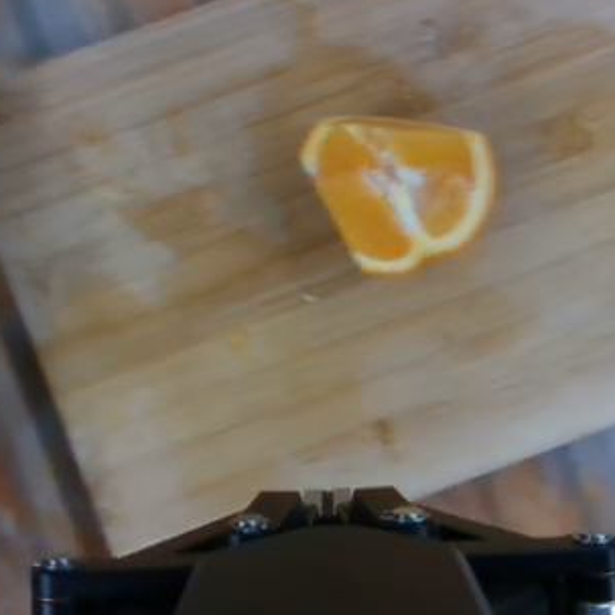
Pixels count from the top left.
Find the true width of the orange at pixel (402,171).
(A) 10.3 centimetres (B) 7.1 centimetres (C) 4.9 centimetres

B

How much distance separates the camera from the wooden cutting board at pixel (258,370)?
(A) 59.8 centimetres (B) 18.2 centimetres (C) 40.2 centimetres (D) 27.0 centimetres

C

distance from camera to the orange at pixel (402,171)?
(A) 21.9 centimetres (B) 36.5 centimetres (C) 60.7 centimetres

B

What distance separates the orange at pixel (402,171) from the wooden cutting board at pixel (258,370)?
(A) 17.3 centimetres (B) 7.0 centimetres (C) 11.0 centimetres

C

